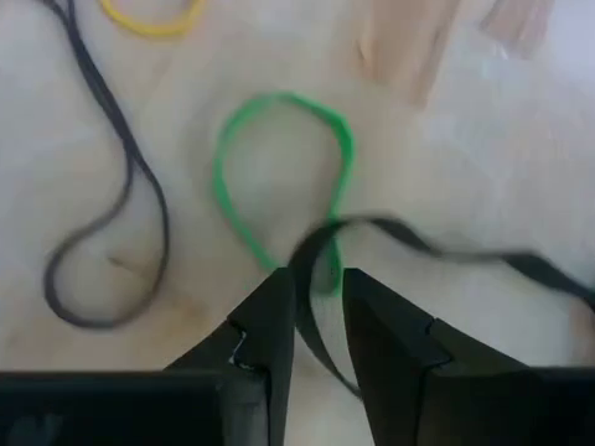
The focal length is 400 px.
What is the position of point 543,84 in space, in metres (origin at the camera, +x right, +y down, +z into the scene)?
(0.107, -0.060, 0.175)

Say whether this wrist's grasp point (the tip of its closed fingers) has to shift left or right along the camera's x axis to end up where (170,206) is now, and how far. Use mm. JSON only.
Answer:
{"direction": "left", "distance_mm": 46}

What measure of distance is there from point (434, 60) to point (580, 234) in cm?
9.6

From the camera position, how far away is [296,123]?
0.443 feet

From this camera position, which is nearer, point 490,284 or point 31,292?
point 31,292

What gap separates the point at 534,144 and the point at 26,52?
18.5cm

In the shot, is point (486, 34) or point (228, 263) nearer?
point (228, 263)

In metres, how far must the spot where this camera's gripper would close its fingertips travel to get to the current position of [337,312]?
0.03

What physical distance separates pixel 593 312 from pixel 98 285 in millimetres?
188

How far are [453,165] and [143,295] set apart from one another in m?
0.12

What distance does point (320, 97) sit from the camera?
13.9cm

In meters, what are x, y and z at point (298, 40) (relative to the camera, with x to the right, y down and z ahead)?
(0.000, -0.063, 0.139)

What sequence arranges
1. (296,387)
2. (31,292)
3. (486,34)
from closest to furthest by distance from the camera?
(31,292) < (296,387) < (486,34)

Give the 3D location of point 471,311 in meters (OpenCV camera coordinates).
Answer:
(0.064, 0.032, 0.149)

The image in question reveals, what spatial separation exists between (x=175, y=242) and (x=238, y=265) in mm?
20

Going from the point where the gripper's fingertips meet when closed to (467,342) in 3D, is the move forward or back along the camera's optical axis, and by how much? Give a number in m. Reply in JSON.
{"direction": "back", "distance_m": 0.041}

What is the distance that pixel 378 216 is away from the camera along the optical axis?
0.14 m

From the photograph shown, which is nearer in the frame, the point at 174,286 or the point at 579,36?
the point at 174,286

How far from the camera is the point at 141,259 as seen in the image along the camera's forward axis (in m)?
0.11

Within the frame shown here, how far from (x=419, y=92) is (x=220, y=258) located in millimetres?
97

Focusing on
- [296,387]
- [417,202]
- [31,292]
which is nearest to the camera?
[31,292]

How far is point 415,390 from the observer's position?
6.6 centimetres

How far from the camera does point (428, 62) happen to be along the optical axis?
15.6 cm

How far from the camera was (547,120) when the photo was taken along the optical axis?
17.3 cm

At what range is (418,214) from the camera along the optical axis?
0.15 metres

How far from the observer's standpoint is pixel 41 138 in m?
0.11

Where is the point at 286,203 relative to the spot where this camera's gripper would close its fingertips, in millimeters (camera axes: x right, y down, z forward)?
(-12, -24, 21)
